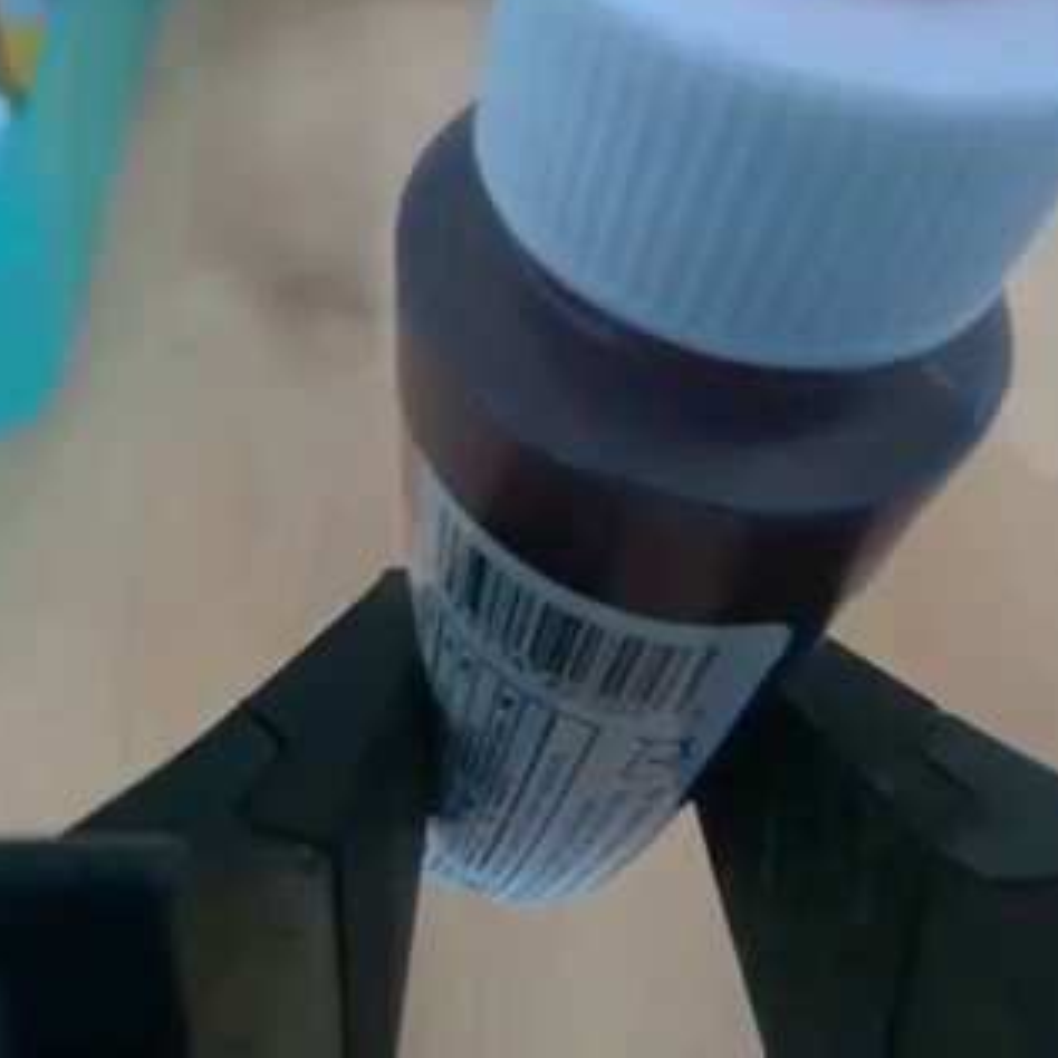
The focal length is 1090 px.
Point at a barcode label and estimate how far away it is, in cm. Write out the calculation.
Pixel: (634, 674)
Opposite edges: (436, 568), (694, 695)
Size in pixels = sqrt((694 - 436)^2 + (695 - 568)^2) = 288 px
Physical size ≈ 1.8 cm
Depth = focal length * physical size / size in pixels = 1090 * 1.8 / 288 = 6.8 cm
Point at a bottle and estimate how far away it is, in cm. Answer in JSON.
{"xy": [738, 189], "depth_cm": 4.3}
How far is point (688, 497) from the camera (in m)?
0.05
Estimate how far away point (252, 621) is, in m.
0.19
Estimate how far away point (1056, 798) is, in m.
0.06
